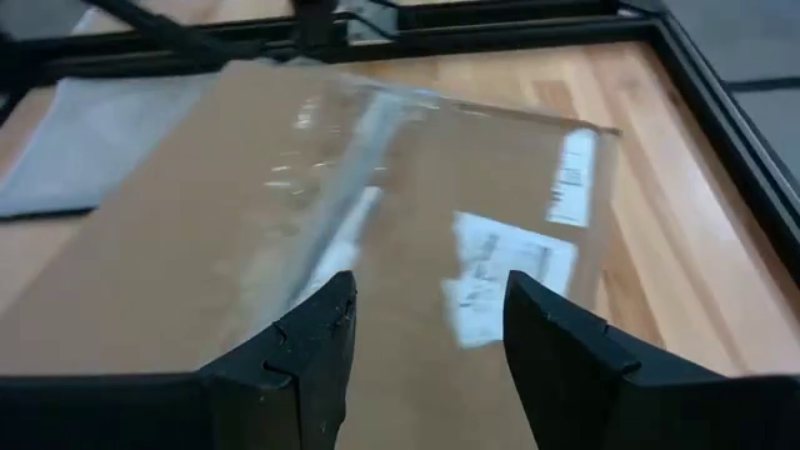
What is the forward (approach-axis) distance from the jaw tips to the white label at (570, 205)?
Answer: 9.1 in
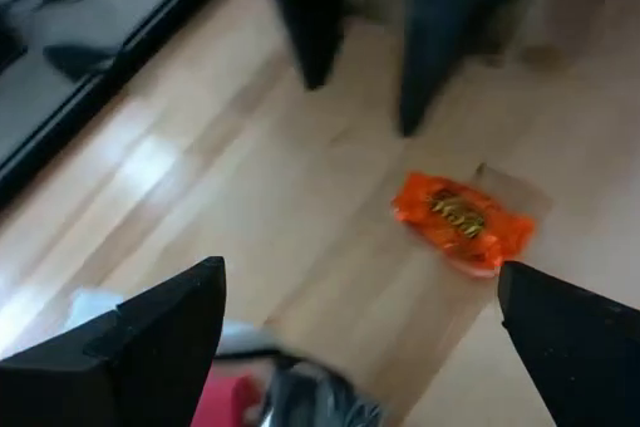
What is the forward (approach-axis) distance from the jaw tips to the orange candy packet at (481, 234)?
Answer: 3.9 in
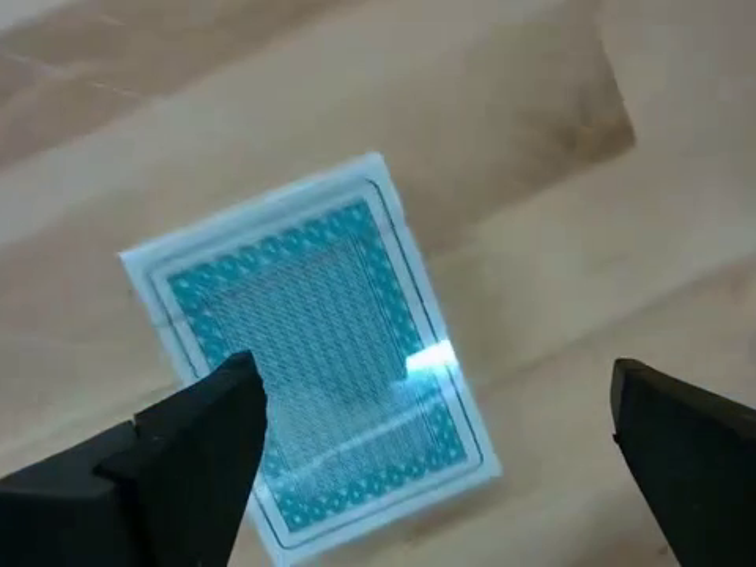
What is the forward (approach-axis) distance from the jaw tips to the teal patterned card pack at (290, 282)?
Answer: 1.1 in
